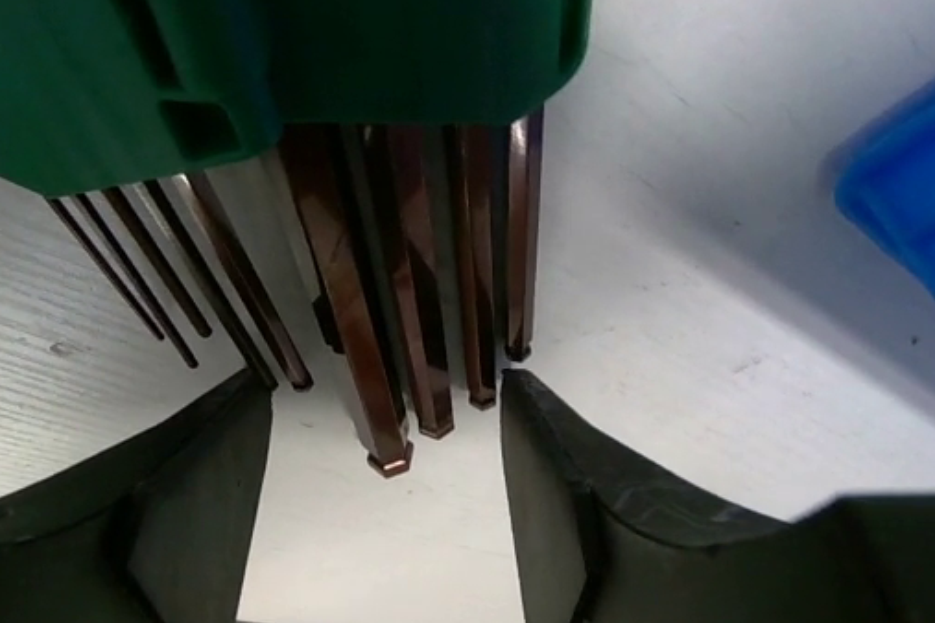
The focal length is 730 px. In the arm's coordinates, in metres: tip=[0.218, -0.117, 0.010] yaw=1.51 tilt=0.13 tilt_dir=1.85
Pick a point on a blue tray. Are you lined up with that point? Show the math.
Blue tray: at (924, 185)
Going straight down, the gripper lands at: (382, 383)
Offset right in the picture ~ 0.079 m
Offset up in the picture ~ 0.056 m
Picture right, in the arm's axes = (cos(yaw), sin(yaw)) = (cos(1.51), sin(1.51)) = (0.061, 0.998)
Picture up, in the arm's axes = (-sin(yaw), cos(yaw)) = (-0.998, 0.061)
Move = offset right * picture right + offset up * picture up = 0.079 * (0.061, 0.998) + 0.056 * (-0.998, 0.061) = (-0.051, 0.082) m
New position = tip + move = (0.218, -0.117) + (-0.051, 0.082) = (0.167, -0.035) m
Distance to move = sqrt((-0.051)**2 + 0.082**2) = 0.097 m
Lined up (within 0.02 m)? 0.097 >= 0.02, so no
